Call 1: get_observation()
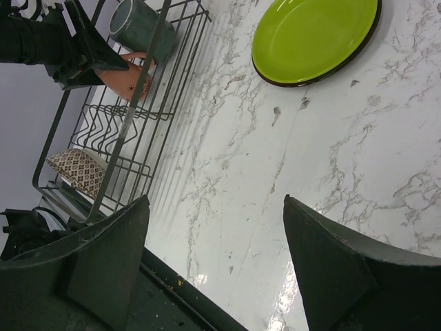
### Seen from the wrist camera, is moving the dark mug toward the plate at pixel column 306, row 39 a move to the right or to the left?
Right.

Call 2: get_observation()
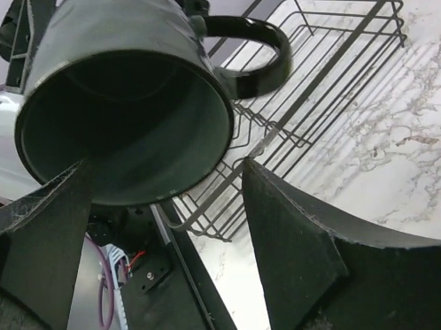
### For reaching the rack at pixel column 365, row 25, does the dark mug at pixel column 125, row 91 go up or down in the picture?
Up.

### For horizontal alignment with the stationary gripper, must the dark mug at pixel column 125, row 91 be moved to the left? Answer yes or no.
No.

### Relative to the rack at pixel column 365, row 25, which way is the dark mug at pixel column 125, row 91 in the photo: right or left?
Left.

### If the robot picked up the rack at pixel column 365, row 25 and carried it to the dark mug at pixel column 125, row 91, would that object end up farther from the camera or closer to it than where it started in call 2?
Closer.

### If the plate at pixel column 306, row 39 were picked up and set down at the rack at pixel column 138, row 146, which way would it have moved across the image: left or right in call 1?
Left.

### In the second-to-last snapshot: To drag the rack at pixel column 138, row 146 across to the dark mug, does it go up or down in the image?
Up.

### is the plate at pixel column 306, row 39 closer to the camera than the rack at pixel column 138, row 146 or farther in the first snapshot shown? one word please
Closer.

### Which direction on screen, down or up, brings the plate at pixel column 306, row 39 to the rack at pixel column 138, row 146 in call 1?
Down.

